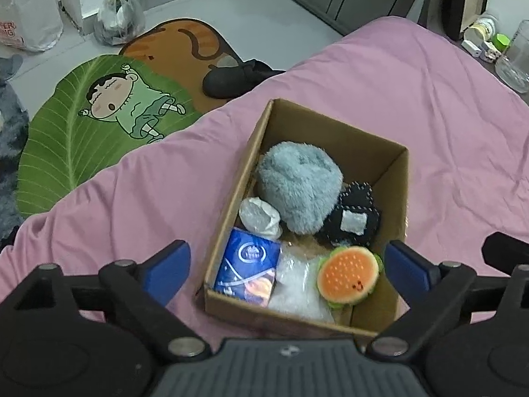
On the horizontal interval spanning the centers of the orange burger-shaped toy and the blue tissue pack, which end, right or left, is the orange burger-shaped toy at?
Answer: right
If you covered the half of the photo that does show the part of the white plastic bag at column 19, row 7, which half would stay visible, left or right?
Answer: right
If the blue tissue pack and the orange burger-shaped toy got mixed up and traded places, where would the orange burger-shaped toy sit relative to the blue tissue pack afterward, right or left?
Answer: left
